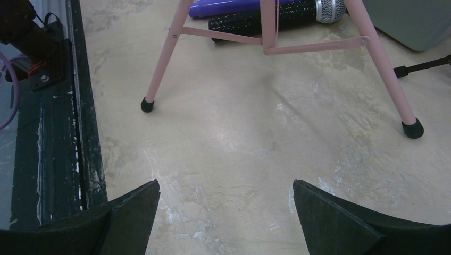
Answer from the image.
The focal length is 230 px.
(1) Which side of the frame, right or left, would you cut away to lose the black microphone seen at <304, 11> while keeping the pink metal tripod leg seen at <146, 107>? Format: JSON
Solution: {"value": "right"}
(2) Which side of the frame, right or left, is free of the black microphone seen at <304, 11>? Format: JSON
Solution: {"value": "left"}
